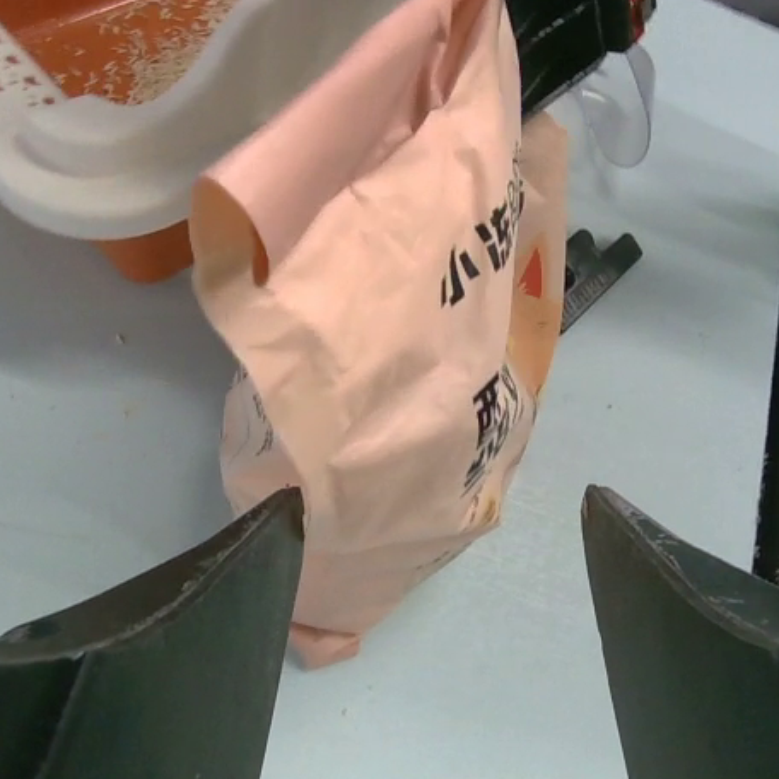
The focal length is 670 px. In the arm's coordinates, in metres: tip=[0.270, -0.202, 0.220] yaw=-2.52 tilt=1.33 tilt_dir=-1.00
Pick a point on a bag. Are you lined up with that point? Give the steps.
Bag: at (363, 234)
Going straight down, the gripper lands at: (414, 539)
Gap right in the picture ~ -0.021 m
Gap up in the picture ~ 0.037 m
Picture right, in the arm's axes = (cos(yaw), sin(yaw)) = (cos(-2.52), sin(-2.52)) = (-0.813, -0.582)
Picture up, in the arm's axes = (-sin(yaw), cos(yaw)) = (0.582, -0.813)
Move = gap right * picture right + gap up * picture up = -0.021 * (-0.813, -0.582) + 0.037 * (0.582, -0.813) = (0.039, -0.018) m
New position = tip + move = (0.270, -0.202) + (0.039, -0.018) = (0.309, -0.220) m
Distance to move = sqrt(0.039**2 + (-0.018)**2) = 0.043 m
Lined up (within 0.02 m)? 0.043 >= 0.02, so no
